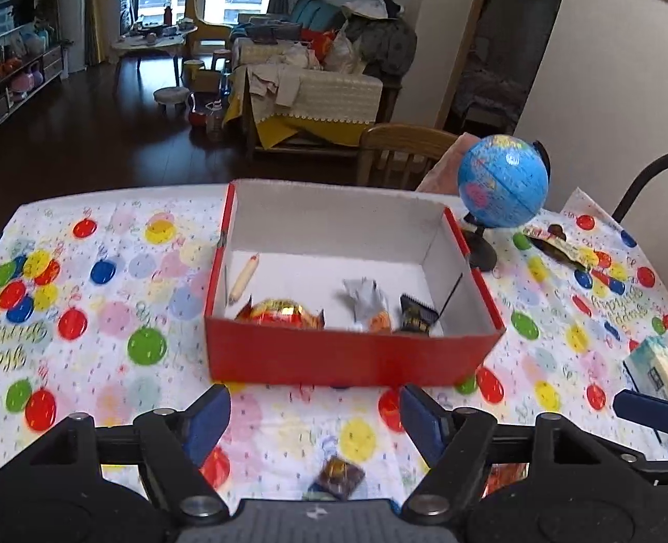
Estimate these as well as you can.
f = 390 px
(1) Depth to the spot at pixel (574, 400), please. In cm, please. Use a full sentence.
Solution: The camera sees the spot at pixel (574, 400) at a depth of 43.5 cm.
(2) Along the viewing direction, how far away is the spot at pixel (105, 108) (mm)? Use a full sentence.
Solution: Relative to the camera, the spot at pixel (105, 108) sits at a depth of 2616 mm.
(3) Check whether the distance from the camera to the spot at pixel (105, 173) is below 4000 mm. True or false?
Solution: true
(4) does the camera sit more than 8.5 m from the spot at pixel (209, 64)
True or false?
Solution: false
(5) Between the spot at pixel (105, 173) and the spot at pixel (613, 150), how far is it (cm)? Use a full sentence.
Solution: Taking depth into account, the spot at pixel (613, 150) and the spot at pixel (105, 173) are 238.9 cm apart.
